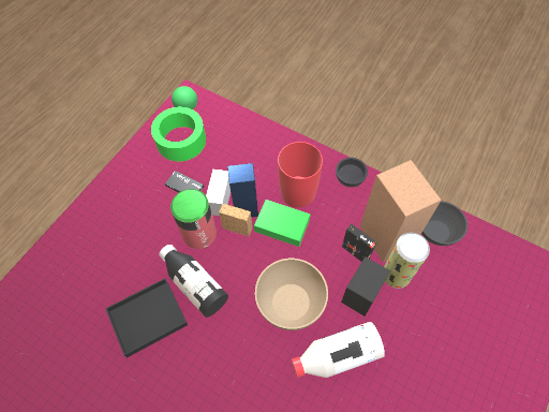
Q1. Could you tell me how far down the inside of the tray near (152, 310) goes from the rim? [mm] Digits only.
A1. 17

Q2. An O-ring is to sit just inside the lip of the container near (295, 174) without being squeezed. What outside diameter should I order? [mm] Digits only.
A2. 79

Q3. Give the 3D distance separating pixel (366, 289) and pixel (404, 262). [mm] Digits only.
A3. 77

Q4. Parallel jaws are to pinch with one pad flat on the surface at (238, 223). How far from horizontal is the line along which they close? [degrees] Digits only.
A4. 1

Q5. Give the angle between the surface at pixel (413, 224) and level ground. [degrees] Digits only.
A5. 90

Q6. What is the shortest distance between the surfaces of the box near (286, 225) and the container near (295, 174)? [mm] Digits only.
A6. 13

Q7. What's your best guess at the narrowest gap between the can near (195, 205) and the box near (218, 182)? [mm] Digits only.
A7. 12

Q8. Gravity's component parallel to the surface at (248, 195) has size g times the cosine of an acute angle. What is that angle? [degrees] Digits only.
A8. 0

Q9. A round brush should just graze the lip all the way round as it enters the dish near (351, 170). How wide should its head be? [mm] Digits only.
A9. 57

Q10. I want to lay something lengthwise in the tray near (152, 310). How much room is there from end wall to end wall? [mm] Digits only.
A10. 110

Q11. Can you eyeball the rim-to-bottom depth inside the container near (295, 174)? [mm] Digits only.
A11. 111

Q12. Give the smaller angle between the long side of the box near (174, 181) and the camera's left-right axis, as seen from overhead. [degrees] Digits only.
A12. 30

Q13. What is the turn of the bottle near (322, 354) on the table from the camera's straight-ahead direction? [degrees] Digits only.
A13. 73

